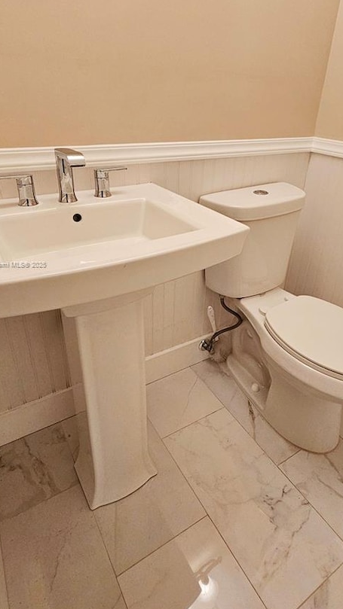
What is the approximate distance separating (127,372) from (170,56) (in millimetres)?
865

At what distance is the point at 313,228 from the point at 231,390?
779mm

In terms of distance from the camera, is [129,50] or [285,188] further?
[285,188]

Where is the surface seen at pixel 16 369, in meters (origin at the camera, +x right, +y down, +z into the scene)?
(-0.47, 0.19, 1.13)

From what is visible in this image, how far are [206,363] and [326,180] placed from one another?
0.93m

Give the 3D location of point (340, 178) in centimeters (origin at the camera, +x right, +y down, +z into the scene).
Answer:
(67, -50, 132)

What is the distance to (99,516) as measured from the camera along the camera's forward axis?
1083 millimetres

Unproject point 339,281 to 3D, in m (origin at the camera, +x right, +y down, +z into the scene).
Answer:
(0.71, -0.10, 1.45)

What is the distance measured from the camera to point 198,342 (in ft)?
5.01

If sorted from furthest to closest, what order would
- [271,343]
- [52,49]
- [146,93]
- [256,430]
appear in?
1. [256,430]
2. [271,343]
3. [146,93]
4. [52,49]

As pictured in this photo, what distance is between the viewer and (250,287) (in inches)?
49.9

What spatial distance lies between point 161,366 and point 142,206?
754 millimetres

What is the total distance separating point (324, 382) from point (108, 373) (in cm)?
58

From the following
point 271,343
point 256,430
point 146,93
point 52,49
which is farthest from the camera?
point 256,430

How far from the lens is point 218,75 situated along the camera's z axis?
3.30ft

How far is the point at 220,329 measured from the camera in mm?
1545

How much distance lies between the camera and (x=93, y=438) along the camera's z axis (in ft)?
3.24

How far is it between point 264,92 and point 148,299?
0.83 meters

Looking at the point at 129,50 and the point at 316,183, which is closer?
the point at 129,50

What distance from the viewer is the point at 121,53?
84cm

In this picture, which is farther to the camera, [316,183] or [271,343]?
[316,183]

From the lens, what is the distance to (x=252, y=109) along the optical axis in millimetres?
1136

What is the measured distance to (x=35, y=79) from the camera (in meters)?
0.78
